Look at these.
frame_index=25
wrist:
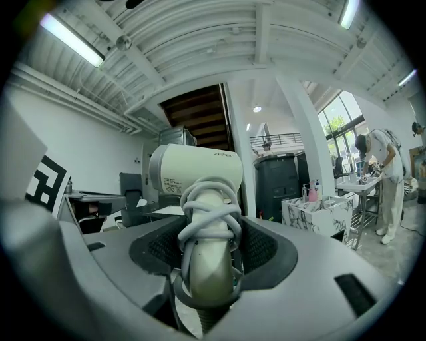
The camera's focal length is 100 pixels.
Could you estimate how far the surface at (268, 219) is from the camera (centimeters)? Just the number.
112
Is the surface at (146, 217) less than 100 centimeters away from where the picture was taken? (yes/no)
yes
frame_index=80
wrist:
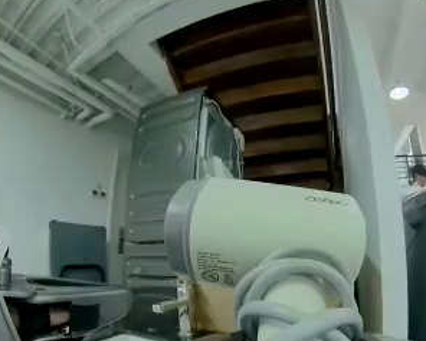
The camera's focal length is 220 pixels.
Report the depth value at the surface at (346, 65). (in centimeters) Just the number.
114
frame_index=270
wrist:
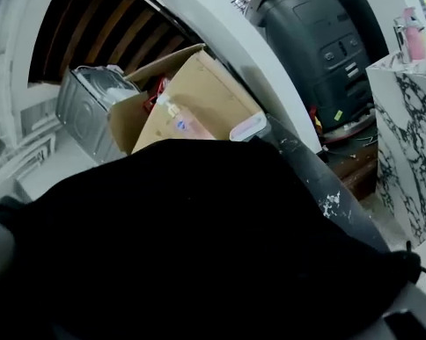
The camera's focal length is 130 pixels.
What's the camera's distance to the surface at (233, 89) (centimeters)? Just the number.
38
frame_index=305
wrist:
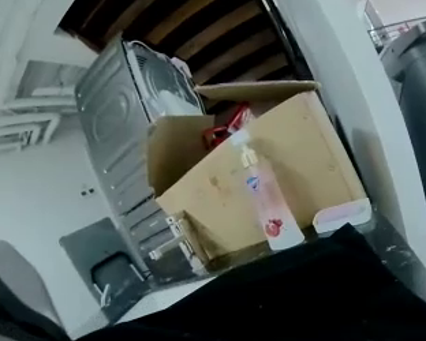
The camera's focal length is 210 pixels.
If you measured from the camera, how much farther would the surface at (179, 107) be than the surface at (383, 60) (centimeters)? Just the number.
52
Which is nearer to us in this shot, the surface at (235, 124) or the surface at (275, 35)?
surface at (235, 124)
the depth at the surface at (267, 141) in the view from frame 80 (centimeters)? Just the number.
222
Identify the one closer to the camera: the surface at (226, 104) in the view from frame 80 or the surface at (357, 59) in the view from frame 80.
surface at (357, 59) in the view from frame 80
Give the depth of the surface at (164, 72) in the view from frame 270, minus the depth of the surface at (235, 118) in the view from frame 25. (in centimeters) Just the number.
-75
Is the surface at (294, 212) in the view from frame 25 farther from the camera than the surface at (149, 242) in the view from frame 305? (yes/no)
no
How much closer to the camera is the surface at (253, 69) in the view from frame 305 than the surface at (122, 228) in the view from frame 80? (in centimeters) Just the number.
83
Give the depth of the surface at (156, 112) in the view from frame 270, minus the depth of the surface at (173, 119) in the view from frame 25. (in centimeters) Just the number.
-170
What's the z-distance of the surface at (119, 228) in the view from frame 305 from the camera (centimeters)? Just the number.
254
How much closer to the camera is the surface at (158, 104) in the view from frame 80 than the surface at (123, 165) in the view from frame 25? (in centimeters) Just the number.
63
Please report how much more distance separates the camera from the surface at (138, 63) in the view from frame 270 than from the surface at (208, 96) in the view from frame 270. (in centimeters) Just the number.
100
